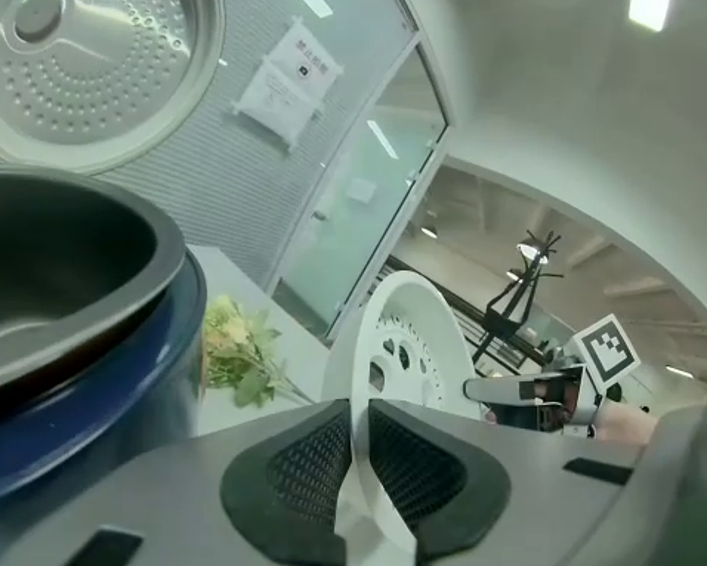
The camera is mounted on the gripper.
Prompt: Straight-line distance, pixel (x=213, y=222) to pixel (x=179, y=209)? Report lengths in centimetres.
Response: 16.2 centimetres.

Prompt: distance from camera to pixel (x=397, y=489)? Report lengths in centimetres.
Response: 7.7 centimetres.

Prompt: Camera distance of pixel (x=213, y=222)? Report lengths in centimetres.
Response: 89.4 centimetres.

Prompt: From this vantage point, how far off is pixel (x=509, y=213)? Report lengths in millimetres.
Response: 3187 millimetres.

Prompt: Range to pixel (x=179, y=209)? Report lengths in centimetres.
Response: 75.5 centimetres.

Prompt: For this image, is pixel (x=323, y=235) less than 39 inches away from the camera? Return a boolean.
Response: False

